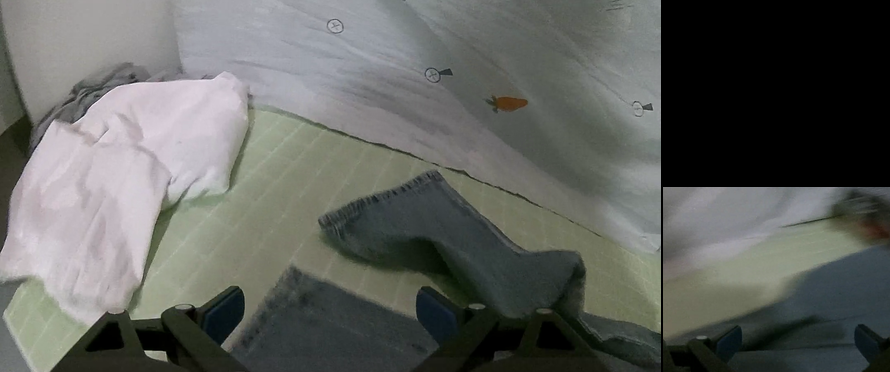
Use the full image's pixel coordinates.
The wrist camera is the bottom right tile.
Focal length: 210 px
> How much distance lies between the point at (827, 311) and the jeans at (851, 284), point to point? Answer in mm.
about 70mm
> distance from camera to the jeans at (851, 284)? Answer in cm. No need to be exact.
about 31cm
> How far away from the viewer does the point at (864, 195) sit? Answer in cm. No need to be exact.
about 37cm
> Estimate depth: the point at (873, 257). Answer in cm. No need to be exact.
about 36cm
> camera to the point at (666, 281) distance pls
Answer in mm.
about 402mm
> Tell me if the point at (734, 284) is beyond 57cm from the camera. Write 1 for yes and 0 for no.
0
